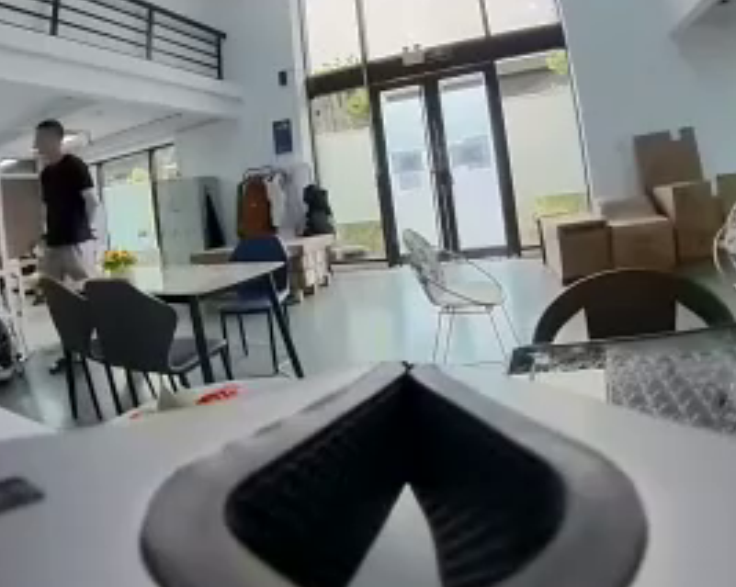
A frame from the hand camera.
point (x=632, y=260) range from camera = 109.9 in
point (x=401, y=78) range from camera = 160.9 in
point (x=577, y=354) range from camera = 30.3 in
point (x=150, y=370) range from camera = 60.8 in
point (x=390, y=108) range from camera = 168.7 in
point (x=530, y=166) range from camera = 152.8 in
